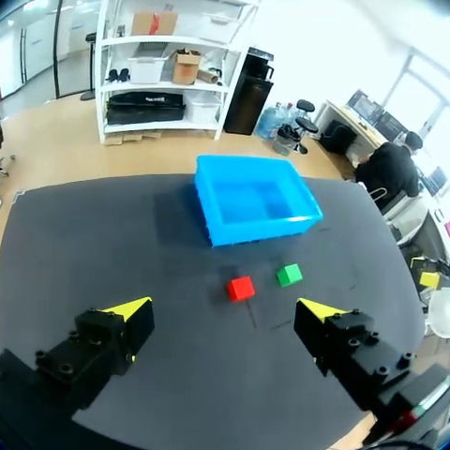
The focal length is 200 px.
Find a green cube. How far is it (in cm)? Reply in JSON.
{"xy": [291, 274], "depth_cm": 31.9}
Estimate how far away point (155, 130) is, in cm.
157.7
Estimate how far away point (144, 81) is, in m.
1.069
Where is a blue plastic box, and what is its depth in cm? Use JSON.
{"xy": [255, 199], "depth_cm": 42.9}
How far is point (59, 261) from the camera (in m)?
0.239
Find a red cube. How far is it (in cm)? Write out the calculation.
Position in the image: (240, 288)
Opposite edges: (229, 292), (252, 285)
Size in pixels = sqrt((252 - 229)**2 + (292 - 285)**2) = 24 px
Actual size ~ 3.7 cm
Distance = focal length * actual size / size in pixels = 200 * 3.7 / 24 = 30.8 cm
